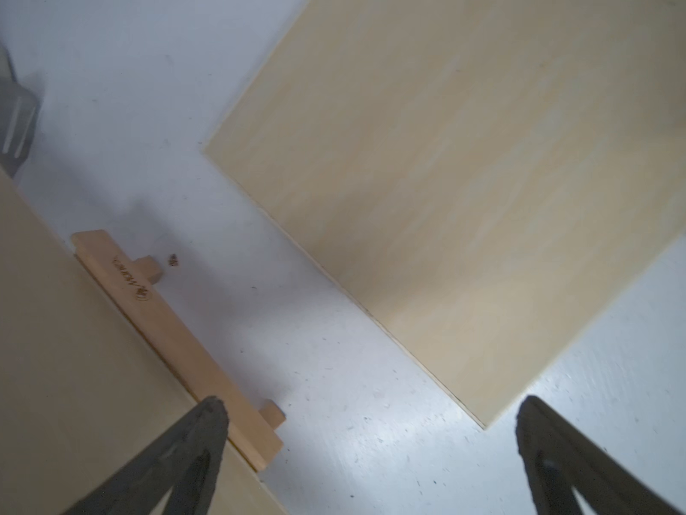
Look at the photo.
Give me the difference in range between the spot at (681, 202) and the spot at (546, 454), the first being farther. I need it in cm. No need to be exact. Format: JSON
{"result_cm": 14}
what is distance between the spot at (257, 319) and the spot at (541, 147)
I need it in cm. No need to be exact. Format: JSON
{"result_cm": 27}
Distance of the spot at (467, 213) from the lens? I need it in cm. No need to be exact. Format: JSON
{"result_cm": 23}
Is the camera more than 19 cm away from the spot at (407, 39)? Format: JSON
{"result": true}
